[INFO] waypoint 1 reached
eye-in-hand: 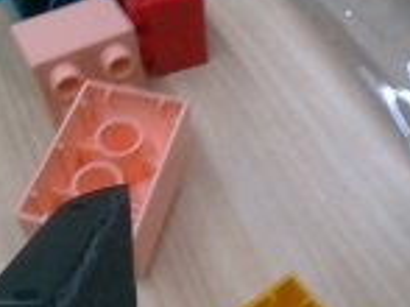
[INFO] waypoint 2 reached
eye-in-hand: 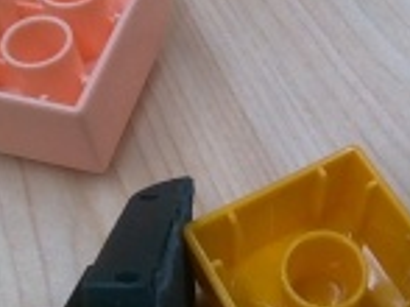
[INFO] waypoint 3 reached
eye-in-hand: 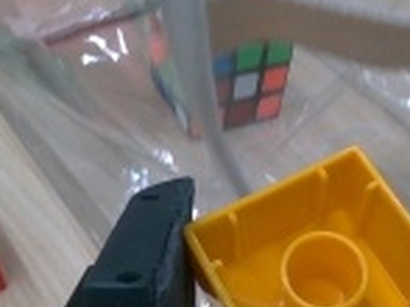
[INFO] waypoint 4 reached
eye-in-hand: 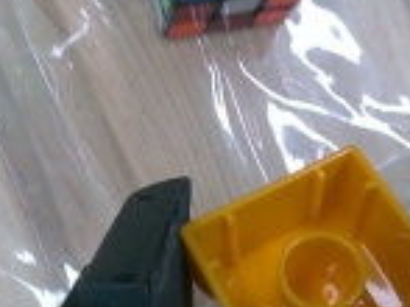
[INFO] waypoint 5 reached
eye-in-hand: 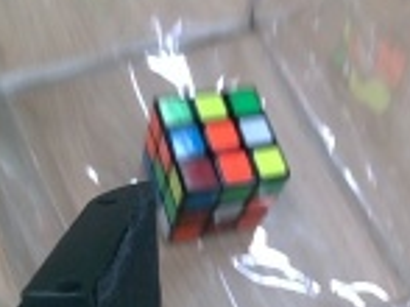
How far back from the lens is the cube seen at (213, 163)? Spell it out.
two hundred ninety millimetres
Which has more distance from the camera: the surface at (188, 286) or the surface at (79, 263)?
the surface at (188, 286)
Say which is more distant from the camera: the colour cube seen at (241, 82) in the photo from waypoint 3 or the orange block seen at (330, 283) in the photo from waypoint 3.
the colour cube
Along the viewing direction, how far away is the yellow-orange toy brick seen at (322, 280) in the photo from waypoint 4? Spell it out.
ninety-five millimetres
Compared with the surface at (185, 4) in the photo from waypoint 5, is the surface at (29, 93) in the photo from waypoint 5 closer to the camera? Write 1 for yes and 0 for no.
1
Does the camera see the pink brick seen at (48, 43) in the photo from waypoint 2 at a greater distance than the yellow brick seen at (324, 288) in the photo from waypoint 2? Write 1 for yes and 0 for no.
1
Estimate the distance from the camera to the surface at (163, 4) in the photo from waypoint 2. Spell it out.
one hundred thirty-five millimetres
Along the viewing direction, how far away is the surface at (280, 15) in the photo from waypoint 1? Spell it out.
two hundred thirty-one millimetres
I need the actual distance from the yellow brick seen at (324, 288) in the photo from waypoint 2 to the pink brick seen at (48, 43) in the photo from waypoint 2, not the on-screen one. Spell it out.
seventy-one millimetres
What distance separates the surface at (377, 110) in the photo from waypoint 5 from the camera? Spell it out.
four hundred one millimetres
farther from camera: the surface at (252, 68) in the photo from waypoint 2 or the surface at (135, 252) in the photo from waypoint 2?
the surface at (252, 68) in the photo from waypoint 2
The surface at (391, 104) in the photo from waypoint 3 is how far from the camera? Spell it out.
three hundred sixty-seven millimetres
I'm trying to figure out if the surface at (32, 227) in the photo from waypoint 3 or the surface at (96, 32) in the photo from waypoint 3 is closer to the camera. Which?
the surface at (32, 227) in the photo from waypoint 3
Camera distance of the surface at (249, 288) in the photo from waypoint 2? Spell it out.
ninety-two millimetres
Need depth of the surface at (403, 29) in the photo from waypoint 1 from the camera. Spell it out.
two hundred twenty-four millimetres
